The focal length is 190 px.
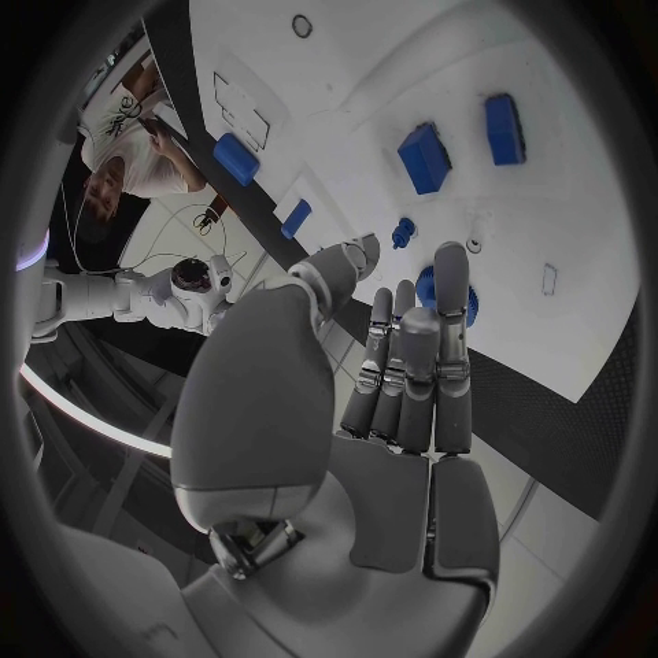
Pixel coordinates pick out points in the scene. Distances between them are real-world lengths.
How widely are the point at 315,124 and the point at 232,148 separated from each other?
14.6 centimetres

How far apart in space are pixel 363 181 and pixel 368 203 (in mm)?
22

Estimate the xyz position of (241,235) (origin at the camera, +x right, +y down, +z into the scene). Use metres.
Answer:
(-0.703, -0.595, 1.292)

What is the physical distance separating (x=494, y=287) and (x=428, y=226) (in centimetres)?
6.1

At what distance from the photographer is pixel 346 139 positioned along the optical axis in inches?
4.11

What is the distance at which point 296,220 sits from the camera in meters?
0.184

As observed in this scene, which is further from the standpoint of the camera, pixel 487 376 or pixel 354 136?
pixel 487 376

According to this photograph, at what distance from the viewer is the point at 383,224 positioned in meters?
0.153

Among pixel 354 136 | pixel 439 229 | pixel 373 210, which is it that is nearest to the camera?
pixel 354 136

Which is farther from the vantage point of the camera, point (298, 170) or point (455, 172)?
point (298, 170)

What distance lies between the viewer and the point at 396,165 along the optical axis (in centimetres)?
8.9

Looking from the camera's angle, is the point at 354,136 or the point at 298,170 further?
the point at 298,170

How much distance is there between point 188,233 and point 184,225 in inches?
2.26

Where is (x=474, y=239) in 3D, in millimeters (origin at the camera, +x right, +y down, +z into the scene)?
(80, -41, 82)

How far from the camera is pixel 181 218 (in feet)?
3.117

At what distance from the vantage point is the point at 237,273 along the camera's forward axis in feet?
4.610

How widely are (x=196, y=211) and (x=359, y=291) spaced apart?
52.68 inches

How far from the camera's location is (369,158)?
9.9 centimetres

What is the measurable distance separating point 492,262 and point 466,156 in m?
0.064

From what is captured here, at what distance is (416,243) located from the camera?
0.142 metres

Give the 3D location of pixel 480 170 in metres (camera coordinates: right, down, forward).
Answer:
(0.067, -0.058, 0.057)

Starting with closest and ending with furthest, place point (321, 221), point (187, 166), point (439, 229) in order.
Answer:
point (439, 229) → point (321, 221) → point (187, 166)

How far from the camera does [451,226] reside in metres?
0.102
